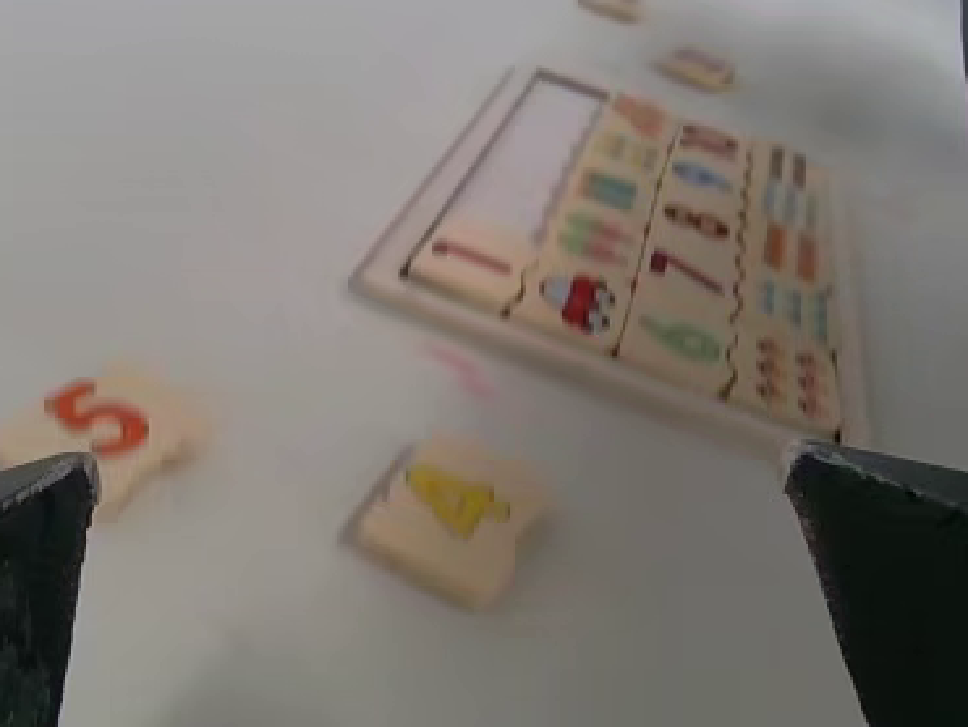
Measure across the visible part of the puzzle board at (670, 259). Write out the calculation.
Physical size ≈ 12.9 cm
Opposite edges: (433, 177), (856, 325)
Size in pixels = √((856 - 433)² + (325 - 177)²) = 448 px
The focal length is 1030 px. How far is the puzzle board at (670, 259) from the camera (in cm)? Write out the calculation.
Distance = focal length × physical size / size in pixels = 1030 × 12.9 / 448 = 29.7 cm
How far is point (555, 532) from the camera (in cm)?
20.1
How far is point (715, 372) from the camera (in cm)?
25.4
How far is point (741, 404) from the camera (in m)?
0.247
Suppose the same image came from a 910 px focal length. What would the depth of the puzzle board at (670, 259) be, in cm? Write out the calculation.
Distance = focal length × physical size / size in pixels = 910 × 12.9 / 448 = 26.2 cm
